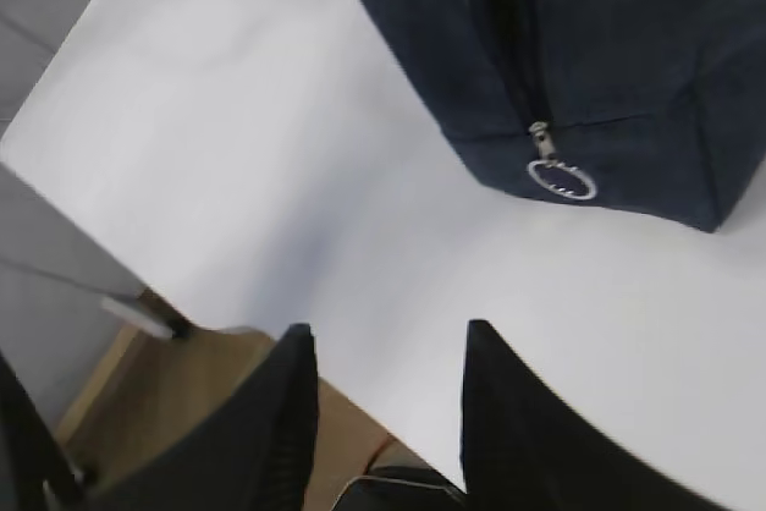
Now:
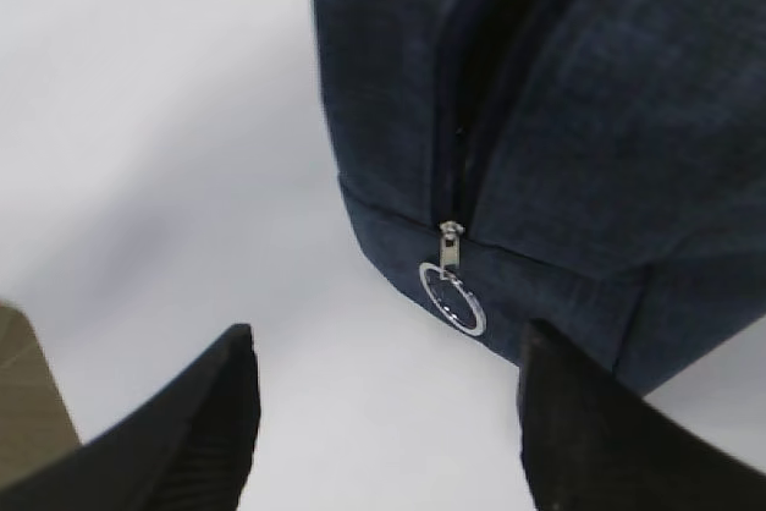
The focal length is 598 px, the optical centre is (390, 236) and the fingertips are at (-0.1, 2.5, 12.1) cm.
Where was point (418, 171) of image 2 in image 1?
[497, 98]
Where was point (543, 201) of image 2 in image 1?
[589, 78]
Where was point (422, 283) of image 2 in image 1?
[535, 179]
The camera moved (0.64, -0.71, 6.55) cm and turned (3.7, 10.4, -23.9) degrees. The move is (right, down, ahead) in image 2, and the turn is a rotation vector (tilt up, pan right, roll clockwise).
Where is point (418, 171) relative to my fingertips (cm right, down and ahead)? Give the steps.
Same point in image 1: (497, 98)
Lens distortion: small, but there's too little parallax to triangulate reliably
Estimated depth ≈ 15.9 cm
Right of the camera = (x - centre x) × depth / focal length = (418 - 390) × 15.9 / 598 = 0.7 cm
Down from the camera = (y - centre y) × depth / focal length = (171 - 236) × 15.9 / 598 = -1.7 cm
From the fingertips = (right, down, depth) - fingertips = (0.7, -1.7, 15.9) - (-0.1, 2.5, 12.1) = (0.8, -4.2, 3.8) cm
Between the fingers? no
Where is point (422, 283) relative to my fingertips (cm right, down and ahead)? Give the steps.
Same point in image 1: (535, 179)
Lens distortion: small
Without the rotation = (535, 179) rotated by (-3.7, -10.4, 23.9) degrees = (429, 258)
Parallax in y = 258 - 283 = -25 px
Pixels from centre = 258 - 236 = 22 px
Depth = (focal length × move down - pixels from centre × move ahead) / parallax = (598 × (-0.71) - 22 × 6.55) / (-25) = (-424.58 - 144.1) / (-25) = -568.68 / (-25) = 22.7 cm
Right of the camera = (x - centre x) × depth / focal length = (422 - 390) × 22.7 / 598 = 1.2 cm
Down from the camera = (y - centre y) × depth / focal length = (283 - 236) × 22.7 / 598 = 1.8 cm
From the fingertips = (right, down, depth) - fingertips = (1.2, 1.8, 22.7) - (-0.1, 2.5, 12.1) = (1.3, -0.7, 10.6) cm
Between the fingers? no
